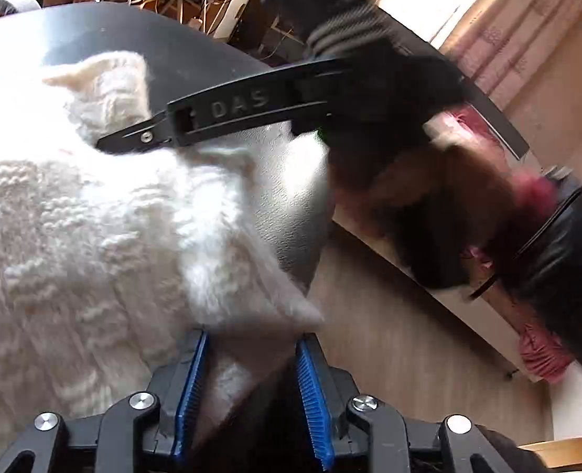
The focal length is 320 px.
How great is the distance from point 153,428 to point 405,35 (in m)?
2.915

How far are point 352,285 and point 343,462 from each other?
1167 millimetres

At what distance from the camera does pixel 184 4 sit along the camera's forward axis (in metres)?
1.308

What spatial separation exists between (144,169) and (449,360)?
1499 millimetres

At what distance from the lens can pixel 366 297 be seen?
3.947ft

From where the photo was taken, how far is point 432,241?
13.7 centimetres

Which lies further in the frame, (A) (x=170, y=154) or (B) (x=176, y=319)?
(A) (x=170, y=154)

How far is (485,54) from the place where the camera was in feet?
6.567

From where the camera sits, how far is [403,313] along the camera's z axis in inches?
49.85

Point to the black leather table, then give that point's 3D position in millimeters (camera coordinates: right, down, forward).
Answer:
[125, 29], at (-232, -314, 358)

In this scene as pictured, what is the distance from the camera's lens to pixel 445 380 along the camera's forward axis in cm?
117.3

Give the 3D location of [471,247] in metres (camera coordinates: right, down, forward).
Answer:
(0.089, 0.004, 0.141)

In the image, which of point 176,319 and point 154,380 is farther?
point 176,319

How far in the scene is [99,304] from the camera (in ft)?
0.299

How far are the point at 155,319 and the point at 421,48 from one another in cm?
290.3

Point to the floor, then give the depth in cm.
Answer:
[383,332], 113.9 cm

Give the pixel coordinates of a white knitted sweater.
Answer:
(6, 254)

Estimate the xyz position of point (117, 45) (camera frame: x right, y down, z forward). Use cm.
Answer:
(-21.2, -25.1, 31.6)

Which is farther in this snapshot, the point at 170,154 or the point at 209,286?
the point at 170,154

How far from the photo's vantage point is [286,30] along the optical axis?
2159mm
